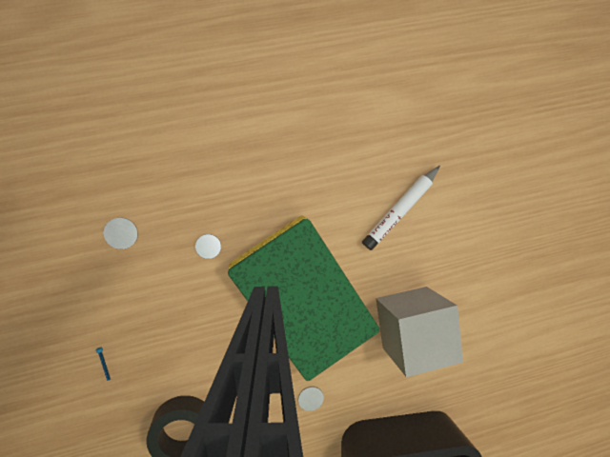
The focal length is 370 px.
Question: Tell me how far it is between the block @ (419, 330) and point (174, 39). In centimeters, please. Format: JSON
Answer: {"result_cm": 27.5}

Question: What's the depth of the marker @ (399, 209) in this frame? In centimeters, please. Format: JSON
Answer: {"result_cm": 29.7}

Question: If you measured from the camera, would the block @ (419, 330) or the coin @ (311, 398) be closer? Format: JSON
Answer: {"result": "block"}

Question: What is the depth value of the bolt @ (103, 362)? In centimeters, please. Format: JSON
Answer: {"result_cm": 28.2}

